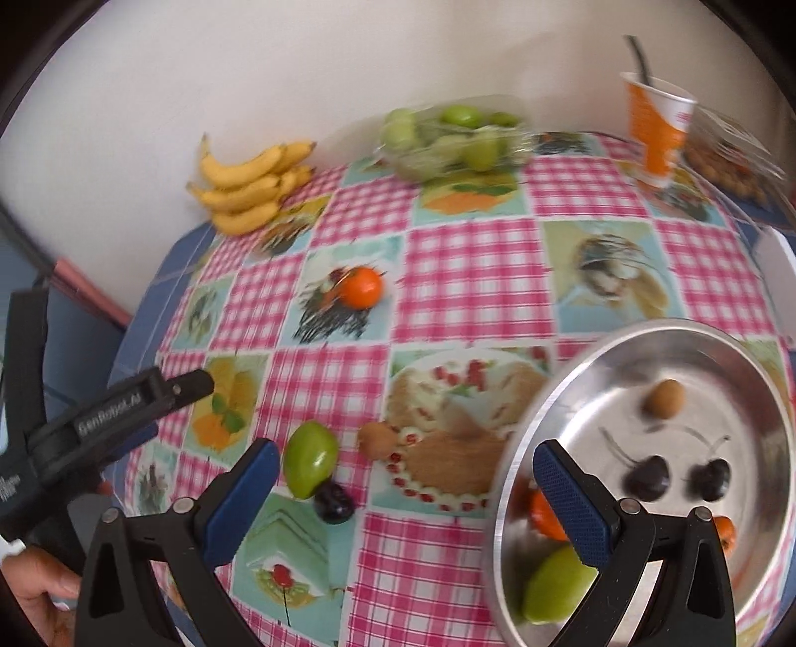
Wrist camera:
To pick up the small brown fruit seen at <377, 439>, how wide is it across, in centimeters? 2.5 centimeters
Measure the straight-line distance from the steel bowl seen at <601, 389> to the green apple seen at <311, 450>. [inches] 7.4 inches
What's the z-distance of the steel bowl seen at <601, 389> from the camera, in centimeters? 16.0 centimeters
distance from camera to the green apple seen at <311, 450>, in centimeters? 18.2 centimeters
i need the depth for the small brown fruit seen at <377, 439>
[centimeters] 18.4 centimeters
